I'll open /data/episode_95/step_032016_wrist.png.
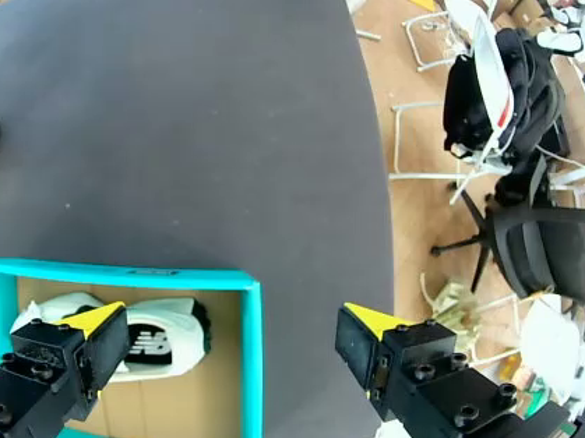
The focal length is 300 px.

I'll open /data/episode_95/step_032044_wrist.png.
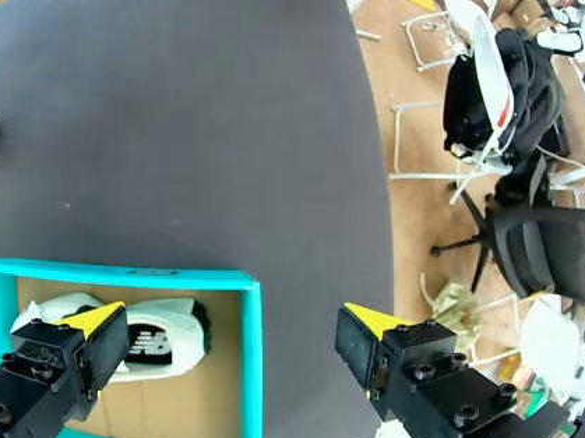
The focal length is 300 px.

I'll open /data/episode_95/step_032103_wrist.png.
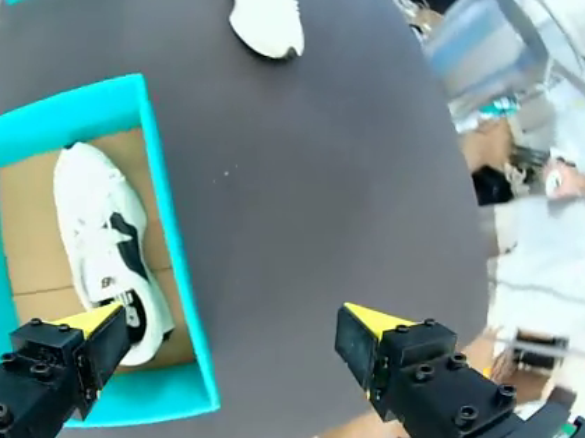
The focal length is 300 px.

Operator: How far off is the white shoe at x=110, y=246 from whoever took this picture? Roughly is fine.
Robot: ~28 cm
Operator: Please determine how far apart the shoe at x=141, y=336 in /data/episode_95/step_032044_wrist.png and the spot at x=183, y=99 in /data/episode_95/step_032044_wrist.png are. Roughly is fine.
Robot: ~34 cm
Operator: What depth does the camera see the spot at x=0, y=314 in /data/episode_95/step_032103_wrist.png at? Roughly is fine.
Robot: ~24 cm
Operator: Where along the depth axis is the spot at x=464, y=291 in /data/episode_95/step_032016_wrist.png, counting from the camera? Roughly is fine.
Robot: ~124 cm
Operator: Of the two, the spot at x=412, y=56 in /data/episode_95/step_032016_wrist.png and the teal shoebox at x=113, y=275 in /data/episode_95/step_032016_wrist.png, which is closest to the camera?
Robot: the teal shoebox at x=113, y=275 in /data/episode_95/step_032016_wrist.png
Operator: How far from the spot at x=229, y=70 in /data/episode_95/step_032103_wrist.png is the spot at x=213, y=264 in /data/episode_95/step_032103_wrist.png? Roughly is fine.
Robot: ~31 cm
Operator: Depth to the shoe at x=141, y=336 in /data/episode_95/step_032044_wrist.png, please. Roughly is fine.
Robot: ~31 cm
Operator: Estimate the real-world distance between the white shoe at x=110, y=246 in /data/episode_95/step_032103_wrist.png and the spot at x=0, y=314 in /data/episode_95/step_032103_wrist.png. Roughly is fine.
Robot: ~23 cm
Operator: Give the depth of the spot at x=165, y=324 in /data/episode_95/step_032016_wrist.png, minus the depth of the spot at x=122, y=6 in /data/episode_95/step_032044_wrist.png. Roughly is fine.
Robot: -11 cm
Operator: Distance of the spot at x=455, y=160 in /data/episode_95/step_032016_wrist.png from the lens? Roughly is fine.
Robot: ~147 cm
